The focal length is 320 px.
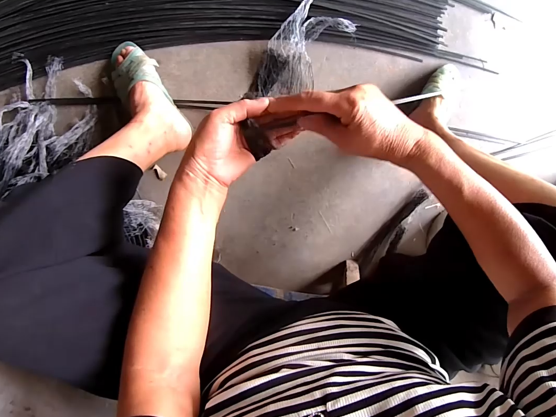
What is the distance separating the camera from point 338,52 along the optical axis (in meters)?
0.54

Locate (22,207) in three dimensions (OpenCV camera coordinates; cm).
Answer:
(-27.9, -0.6, 27.3)

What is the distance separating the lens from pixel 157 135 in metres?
0.46

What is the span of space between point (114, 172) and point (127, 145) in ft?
0.18

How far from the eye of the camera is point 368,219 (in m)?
0.66

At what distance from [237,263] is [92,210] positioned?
378 mm

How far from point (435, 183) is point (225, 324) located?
0.28 m

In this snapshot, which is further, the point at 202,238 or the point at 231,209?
the point at 231,209

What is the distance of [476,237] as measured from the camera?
27.9 centimetres

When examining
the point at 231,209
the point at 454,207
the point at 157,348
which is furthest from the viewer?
the point at 231,209

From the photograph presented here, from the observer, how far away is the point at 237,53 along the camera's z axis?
1.715ft

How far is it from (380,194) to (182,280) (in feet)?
1.55

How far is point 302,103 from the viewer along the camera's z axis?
0.30 metres

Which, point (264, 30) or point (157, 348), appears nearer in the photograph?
point (157, 348)

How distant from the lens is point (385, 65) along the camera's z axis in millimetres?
553

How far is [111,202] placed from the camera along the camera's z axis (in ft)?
1.22

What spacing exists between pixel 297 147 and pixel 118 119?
0.34 metres

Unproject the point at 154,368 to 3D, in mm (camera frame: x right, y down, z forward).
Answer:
(-111, 143, 251)

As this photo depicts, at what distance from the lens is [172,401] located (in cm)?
23.4

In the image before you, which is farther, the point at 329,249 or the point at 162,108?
the point at 329,249

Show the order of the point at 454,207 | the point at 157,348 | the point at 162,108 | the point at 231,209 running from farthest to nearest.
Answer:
the point at 231,209 → the point at 162,108 → the point at 454,207 → the point at 157,348

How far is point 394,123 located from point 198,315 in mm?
270

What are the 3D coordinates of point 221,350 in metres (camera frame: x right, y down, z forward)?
(-0.063, 0.158, 0.333)
